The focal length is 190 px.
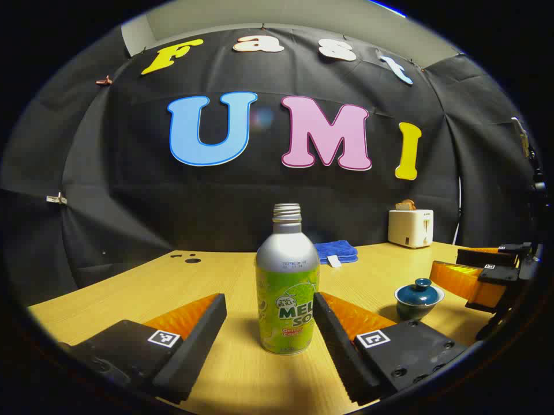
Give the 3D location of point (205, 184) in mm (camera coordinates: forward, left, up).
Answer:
(526, 215, 79)

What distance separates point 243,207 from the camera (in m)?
0.563

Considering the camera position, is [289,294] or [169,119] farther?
[169,119]

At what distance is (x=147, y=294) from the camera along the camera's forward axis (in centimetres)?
24.0

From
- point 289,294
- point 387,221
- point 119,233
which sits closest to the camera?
point 289,294

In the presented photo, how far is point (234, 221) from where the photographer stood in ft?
1.865

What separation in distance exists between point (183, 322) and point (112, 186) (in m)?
0.656

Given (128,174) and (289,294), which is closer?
(289,294)

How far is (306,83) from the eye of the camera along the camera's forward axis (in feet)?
1.688

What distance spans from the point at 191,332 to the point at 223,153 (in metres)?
0.518

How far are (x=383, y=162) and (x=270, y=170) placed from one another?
0.454 metres

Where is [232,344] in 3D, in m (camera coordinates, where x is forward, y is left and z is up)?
(0.152, 0.049, -0.179)

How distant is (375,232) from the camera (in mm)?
682

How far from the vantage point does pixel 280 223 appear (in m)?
0.150

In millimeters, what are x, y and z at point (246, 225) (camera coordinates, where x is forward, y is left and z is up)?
(578, 98, -64)

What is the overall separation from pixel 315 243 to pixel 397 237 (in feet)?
1.200

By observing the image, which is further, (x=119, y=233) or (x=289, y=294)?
(x=119, y=233)

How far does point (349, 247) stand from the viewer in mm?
564

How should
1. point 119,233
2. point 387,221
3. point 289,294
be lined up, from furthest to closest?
point 387,221 → point 119,233 → point 289,294

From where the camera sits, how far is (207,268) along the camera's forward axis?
42.7cm

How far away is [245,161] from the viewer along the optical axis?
1.732 ft

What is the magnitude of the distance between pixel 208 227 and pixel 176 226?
0.362 ft

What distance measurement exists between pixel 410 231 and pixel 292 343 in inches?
26.09
